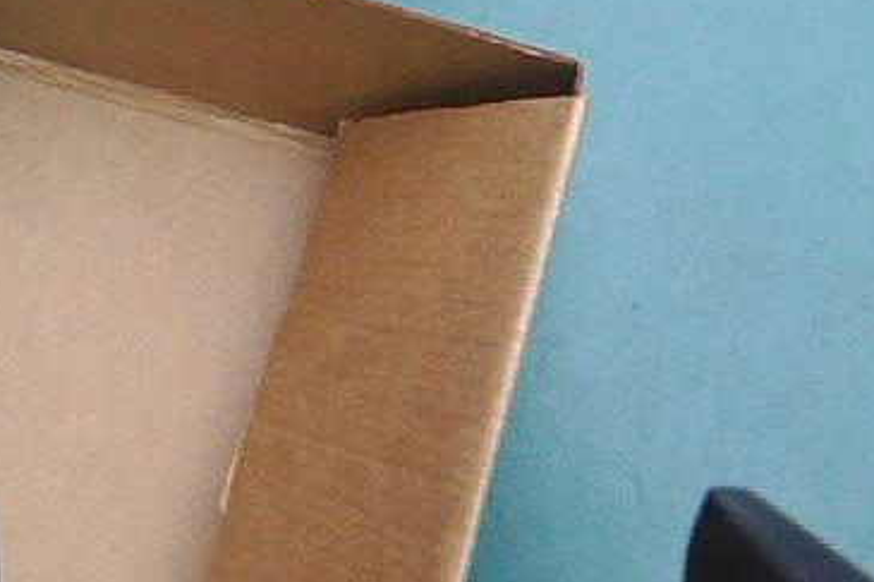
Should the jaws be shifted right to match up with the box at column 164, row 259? no
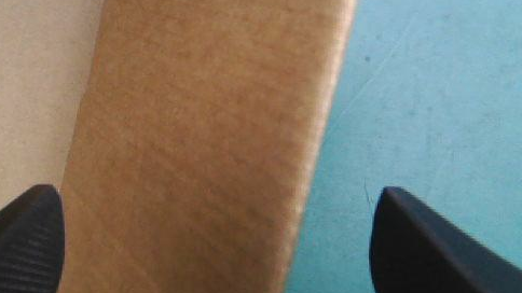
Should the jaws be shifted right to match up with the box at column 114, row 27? no
